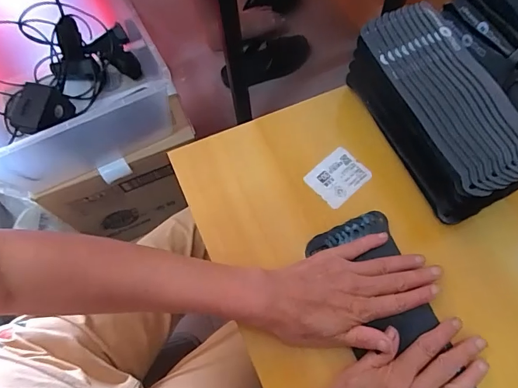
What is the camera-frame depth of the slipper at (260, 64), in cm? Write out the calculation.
Edge pixels: (220, 72), (310, 47)
Real size across the view ≈ 25.3 cm
Apparent size = √((310 − 220)² + (72 − 47)²) = 93 px
Focal length ≈ 400 px
Distance from the camera = focal length × real size ÷ apparent size = 400 × 25.3 ÷ 93 = 108.8 cm
